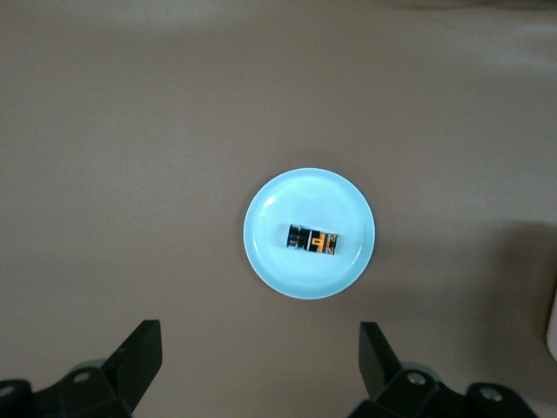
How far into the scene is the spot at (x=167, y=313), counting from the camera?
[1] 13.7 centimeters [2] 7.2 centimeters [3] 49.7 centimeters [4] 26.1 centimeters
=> 3
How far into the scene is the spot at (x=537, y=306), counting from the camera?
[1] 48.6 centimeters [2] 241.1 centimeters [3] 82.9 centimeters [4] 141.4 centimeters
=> 1
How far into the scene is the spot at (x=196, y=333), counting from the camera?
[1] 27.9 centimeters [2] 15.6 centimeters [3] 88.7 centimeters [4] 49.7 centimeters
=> 4
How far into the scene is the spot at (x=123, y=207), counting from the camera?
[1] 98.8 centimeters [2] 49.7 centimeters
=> 2
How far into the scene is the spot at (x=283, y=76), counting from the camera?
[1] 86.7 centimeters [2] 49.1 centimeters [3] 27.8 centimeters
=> 2
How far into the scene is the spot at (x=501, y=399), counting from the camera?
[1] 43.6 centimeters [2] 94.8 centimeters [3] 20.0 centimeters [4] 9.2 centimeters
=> 4
